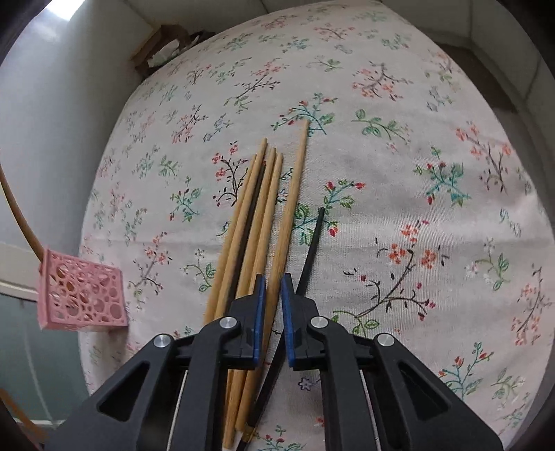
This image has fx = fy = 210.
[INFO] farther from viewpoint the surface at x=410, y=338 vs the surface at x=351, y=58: surface at x=351, y=58
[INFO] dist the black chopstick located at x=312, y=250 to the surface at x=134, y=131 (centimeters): 33.3
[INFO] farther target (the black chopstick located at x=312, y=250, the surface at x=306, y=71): surface at x=306, y=71
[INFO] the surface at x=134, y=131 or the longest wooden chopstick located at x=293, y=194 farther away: surface at x=134, y=131
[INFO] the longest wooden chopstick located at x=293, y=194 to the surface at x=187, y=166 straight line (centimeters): 11.3
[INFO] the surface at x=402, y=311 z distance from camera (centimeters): 9.5
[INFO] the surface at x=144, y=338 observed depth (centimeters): 16.0
